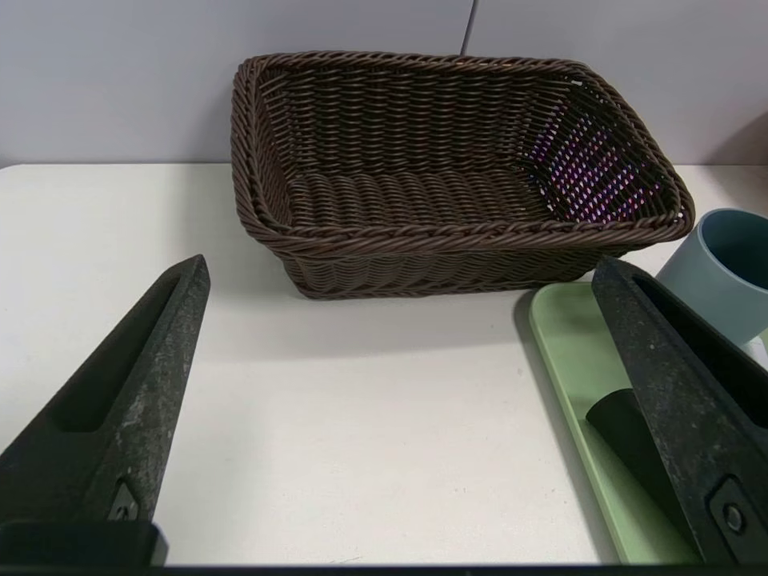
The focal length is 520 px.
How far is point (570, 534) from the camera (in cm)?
29.3
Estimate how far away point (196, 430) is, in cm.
31.2
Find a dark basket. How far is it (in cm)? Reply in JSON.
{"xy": [438, 169], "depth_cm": 47.1}
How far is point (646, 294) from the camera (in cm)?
10.2
